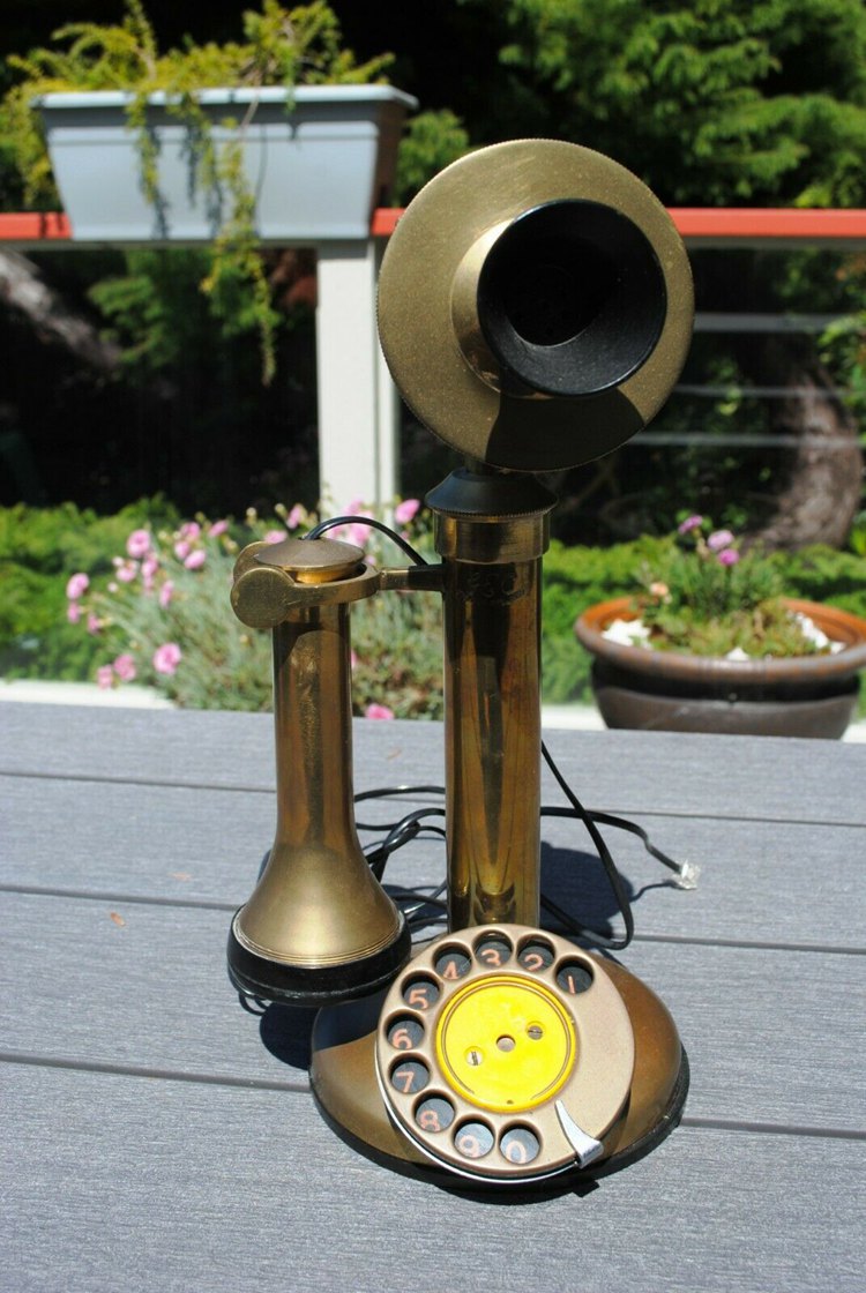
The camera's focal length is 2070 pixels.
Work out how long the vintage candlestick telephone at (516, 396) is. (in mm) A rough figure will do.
318
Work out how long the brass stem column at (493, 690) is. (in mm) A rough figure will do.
141
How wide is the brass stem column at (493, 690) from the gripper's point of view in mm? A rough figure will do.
29
